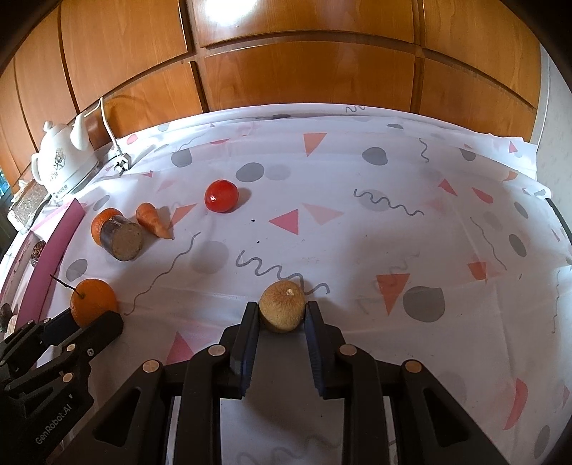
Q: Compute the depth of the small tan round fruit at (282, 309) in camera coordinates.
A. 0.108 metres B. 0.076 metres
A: A
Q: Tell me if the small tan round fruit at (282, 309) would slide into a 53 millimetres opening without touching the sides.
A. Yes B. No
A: A
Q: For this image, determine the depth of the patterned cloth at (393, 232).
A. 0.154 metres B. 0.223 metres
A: A
